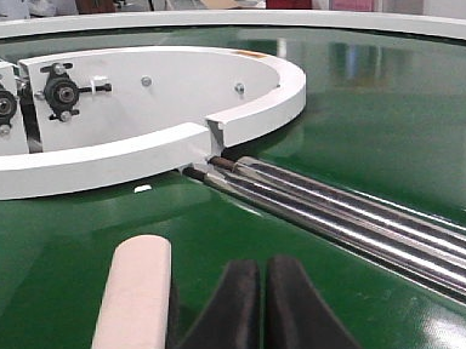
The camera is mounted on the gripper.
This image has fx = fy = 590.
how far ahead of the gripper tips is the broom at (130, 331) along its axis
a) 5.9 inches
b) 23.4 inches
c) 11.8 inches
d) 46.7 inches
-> a
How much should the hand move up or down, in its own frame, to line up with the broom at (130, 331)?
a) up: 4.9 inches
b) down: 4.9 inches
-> b
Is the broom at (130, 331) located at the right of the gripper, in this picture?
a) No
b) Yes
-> a
